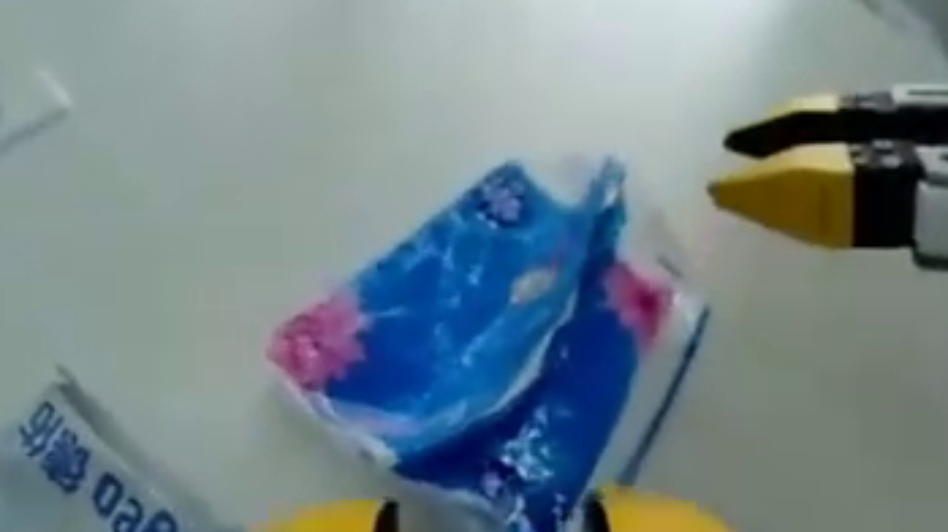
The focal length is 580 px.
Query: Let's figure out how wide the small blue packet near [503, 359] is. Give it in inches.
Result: 4.3 inches, roughly.
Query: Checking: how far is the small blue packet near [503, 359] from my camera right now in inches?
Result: Somewhere near 6.3 inches.
